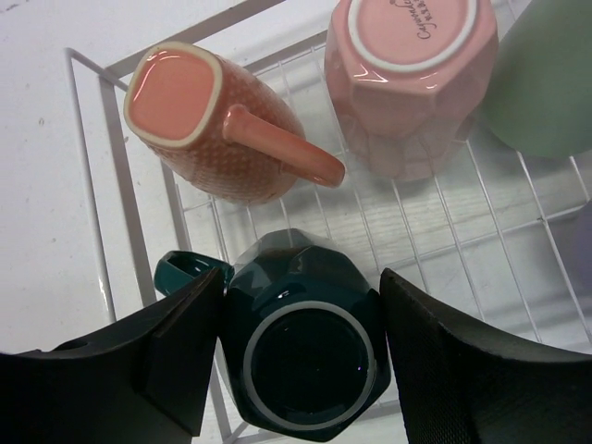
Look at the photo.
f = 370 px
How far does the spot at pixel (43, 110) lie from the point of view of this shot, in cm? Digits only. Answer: 37.5
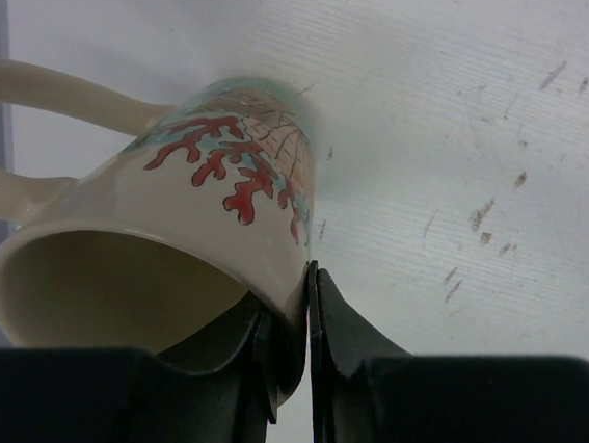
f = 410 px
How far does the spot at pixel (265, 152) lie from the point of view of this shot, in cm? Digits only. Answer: 15.0
